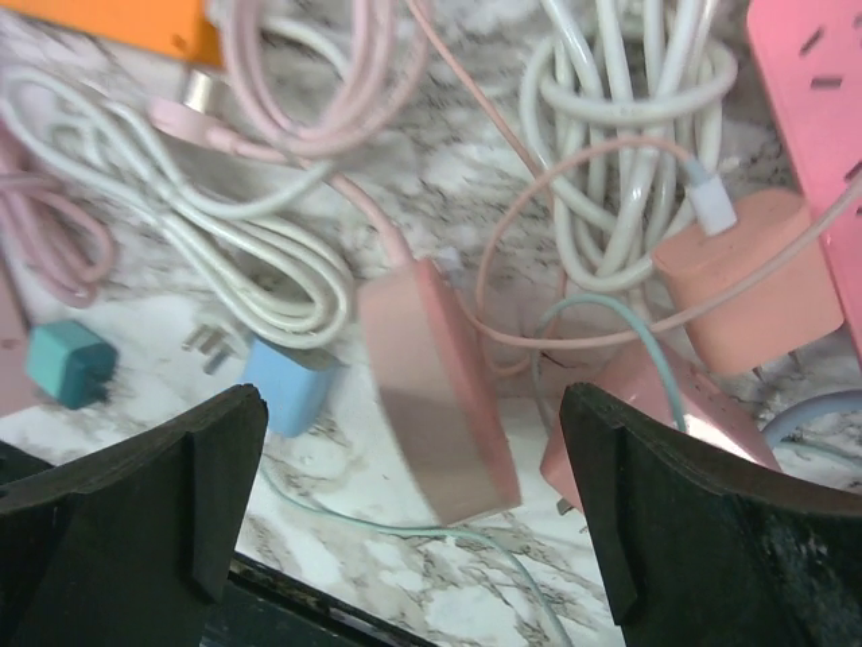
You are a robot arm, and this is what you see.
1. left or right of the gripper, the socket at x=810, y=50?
Right
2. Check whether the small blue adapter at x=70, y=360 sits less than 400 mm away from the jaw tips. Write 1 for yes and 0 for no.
1
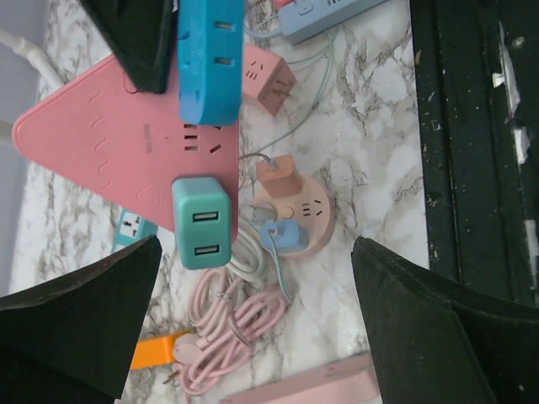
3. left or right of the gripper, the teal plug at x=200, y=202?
Left
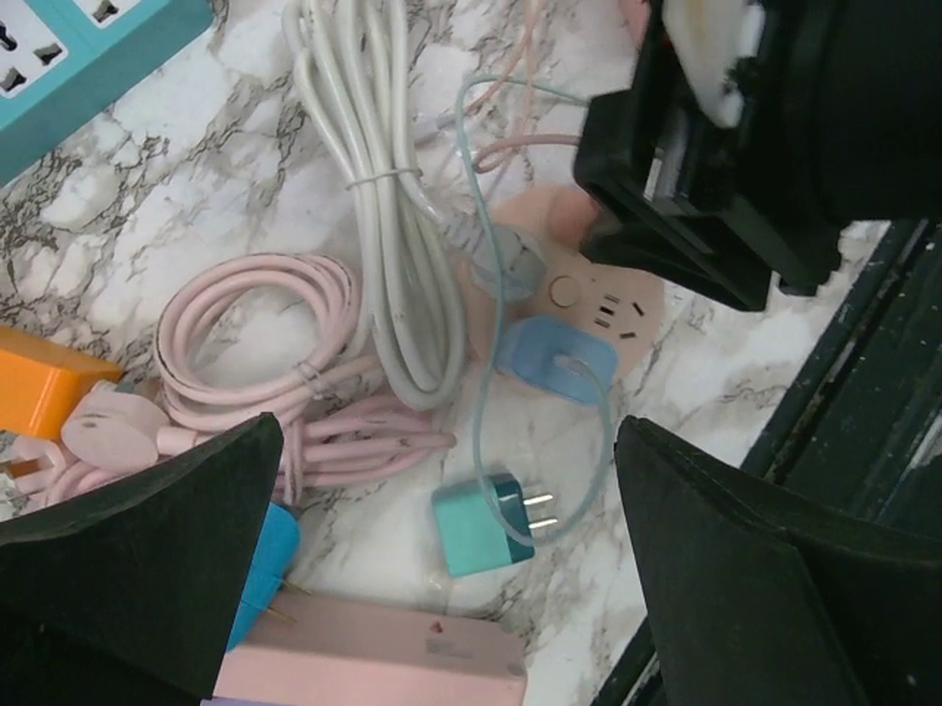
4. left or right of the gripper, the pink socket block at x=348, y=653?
Left
